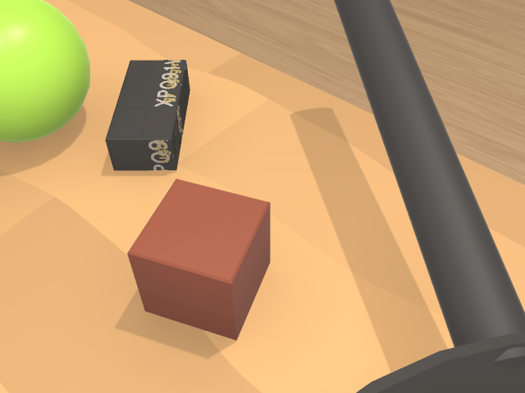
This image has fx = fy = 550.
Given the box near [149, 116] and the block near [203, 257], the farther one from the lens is the box.
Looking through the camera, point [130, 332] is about 20 centimetres away.
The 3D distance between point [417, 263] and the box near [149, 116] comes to 14 centimetres.
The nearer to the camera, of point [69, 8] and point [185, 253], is point [185, 253].
